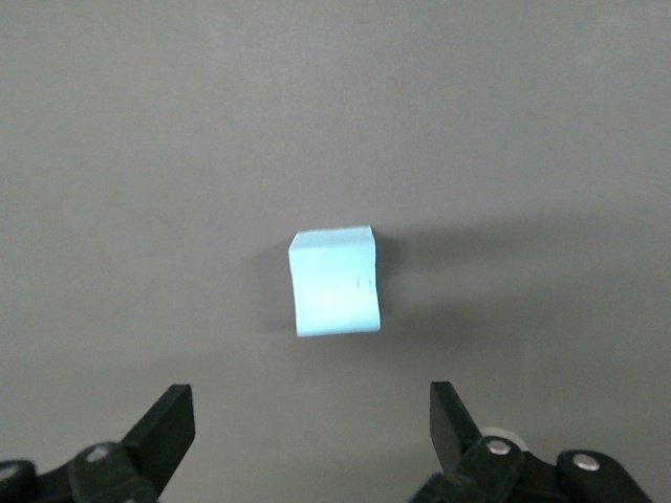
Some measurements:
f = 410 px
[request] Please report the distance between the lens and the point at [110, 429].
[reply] Depth: 37 cm.
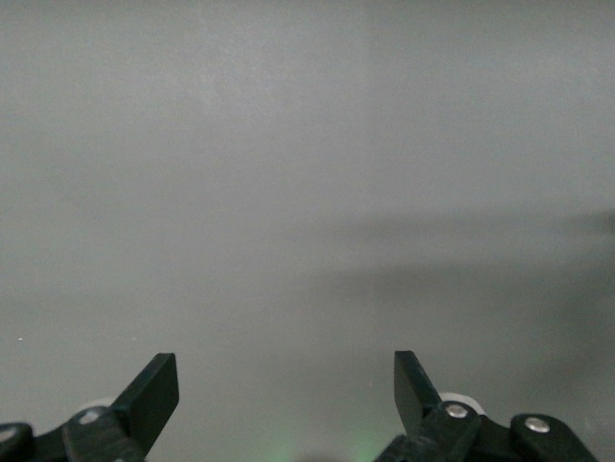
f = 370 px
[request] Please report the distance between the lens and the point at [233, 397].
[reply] Depth: 62 cm.
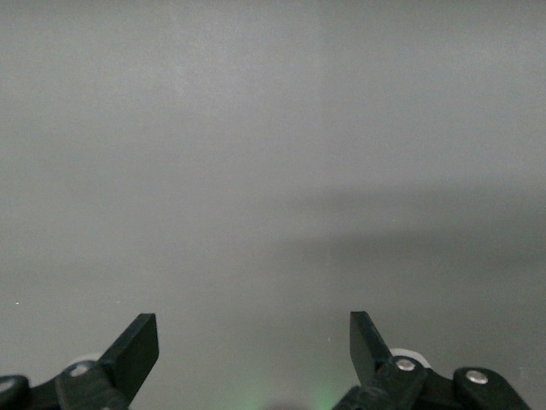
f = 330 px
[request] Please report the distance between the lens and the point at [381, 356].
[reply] Depth: 11 cm.
